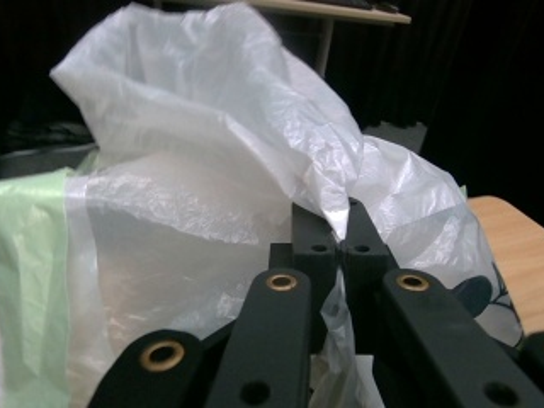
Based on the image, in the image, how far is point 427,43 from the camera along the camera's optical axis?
2.10 metres

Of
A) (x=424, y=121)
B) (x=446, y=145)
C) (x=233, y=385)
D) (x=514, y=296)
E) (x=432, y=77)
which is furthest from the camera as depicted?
(x=424, y=121)

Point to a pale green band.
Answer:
(29,272)

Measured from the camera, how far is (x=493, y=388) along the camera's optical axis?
0.05m

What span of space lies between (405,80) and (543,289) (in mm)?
2067

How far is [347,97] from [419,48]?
504 mm

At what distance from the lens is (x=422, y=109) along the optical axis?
2366 millimetres

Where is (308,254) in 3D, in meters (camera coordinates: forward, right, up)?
(0.082, 0.008, -0.011)

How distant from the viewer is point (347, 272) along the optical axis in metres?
0.08

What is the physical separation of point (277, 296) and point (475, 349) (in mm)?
33

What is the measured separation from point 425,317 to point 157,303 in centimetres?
10.3

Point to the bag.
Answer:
[208, 170]

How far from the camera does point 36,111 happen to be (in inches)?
69.79

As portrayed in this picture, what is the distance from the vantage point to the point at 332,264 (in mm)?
83

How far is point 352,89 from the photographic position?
2117mm

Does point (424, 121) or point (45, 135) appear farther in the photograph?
point (424, 121)

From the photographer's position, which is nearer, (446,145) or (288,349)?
(288,349)

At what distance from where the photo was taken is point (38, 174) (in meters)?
1.51

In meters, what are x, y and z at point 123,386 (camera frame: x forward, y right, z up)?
(0.052, -0.020, -0.025)
